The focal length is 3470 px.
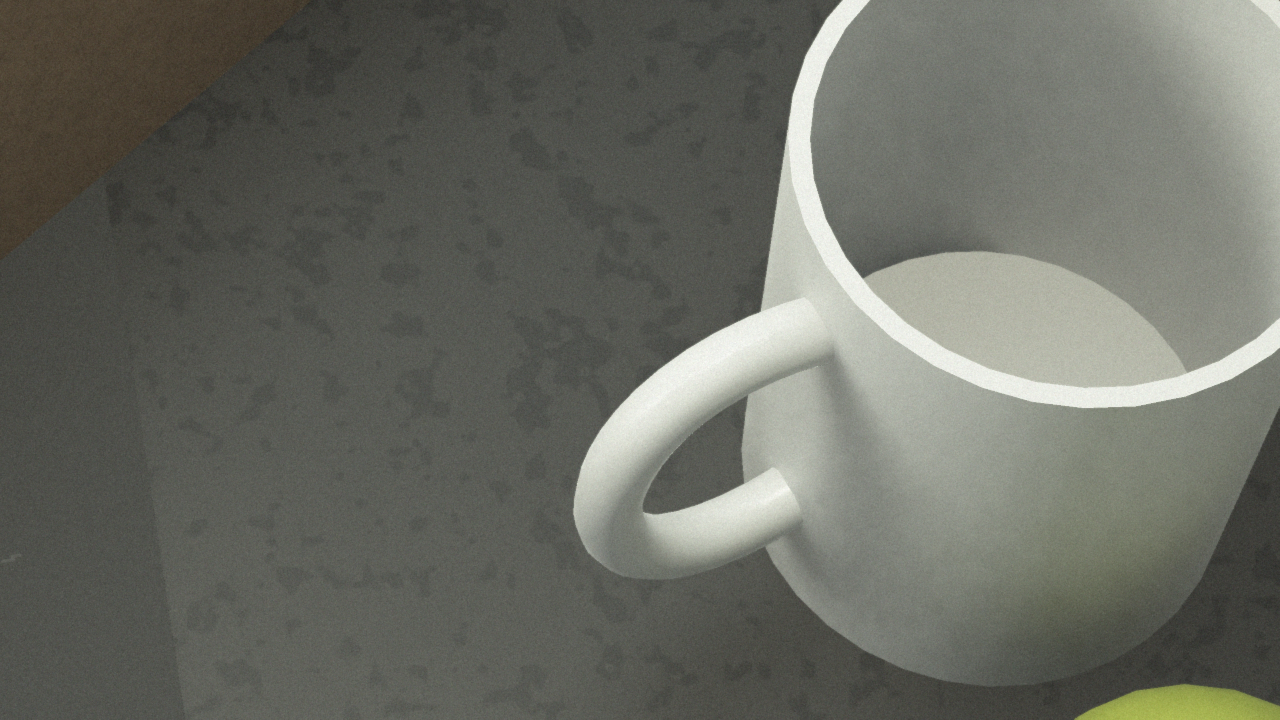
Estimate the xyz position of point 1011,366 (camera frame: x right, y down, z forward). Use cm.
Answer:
(6.1, 0.1, 56.7)

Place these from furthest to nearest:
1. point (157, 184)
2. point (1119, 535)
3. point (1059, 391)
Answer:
point (157, 184) > point (1119, 535) > point (1059, 391)

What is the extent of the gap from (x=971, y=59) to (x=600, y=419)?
3.52 inches

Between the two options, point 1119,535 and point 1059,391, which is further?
point 1119,535

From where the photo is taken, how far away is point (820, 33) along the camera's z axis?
48.4cm

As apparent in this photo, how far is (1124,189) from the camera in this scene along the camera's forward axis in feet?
1.798

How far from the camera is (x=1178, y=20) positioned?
0.505 metres

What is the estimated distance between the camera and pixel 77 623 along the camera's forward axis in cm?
54.3

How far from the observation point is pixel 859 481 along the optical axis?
502 mm

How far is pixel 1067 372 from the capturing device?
567mm

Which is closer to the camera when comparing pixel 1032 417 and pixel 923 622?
pixel 1032 417

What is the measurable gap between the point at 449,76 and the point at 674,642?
0.364 ft

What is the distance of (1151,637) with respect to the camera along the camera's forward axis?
0.550 metres

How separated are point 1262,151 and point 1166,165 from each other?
28 millimetres

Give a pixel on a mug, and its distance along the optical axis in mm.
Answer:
(1017,259), 577 mm

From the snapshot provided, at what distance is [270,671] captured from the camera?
542 mm

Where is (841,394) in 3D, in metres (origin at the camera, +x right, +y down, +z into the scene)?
(0.028, 0.005, 0.487)

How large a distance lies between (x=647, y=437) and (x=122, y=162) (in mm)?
144
